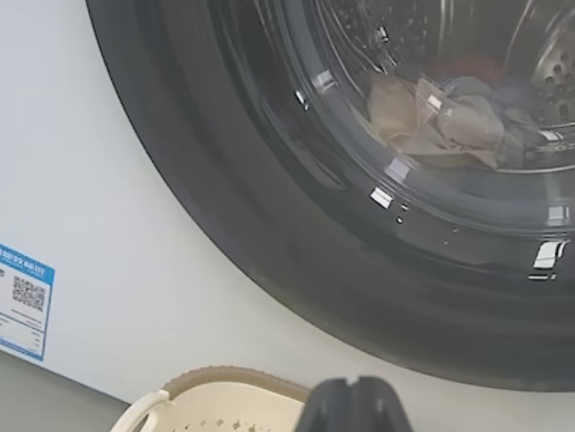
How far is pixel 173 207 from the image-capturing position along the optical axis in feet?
1.622

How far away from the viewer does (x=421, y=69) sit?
427 millimetres

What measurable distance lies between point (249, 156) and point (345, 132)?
65mm

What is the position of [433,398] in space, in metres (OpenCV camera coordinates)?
(0.115, 0.142, 0.513)

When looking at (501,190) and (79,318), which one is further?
(79,318)

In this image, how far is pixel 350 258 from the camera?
432 mm

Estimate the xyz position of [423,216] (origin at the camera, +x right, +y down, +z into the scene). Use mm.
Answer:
(87, 0, 430)

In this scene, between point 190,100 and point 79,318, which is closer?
point 190,100

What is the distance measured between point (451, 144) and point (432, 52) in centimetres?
5.8

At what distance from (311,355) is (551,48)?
0.907ft

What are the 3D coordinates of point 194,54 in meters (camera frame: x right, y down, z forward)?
(-0.050, -0.090, 0.414)

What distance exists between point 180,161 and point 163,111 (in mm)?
30

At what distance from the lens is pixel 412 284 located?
16.76 inches

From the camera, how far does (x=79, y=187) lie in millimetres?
510

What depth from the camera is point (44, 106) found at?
48.8cm

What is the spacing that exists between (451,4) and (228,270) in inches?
9.27

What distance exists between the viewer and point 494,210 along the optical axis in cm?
43.4

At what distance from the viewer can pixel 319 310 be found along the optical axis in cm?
45.2

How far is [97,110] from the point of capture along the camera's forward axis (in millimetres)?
476

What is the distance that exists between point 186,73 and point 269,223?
0.324 feet
